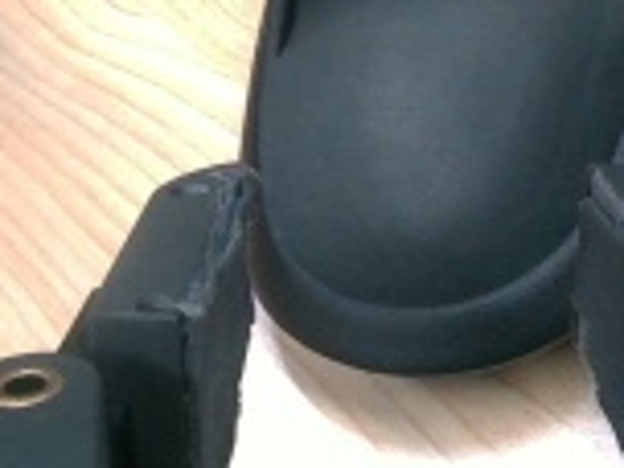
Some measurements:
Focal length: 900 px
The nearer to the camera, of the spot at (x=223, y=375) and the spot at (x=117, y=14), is the spot at (x=223, y=375).
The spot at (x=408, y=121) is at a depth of 17.8 cm.
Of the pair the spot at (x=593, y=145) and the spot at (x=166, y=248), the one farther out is the spot at (x=593, y=145).
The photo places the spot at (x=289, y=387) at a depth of 18.3 cm.
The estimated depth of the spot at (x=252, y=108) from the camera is 19.7 cm.
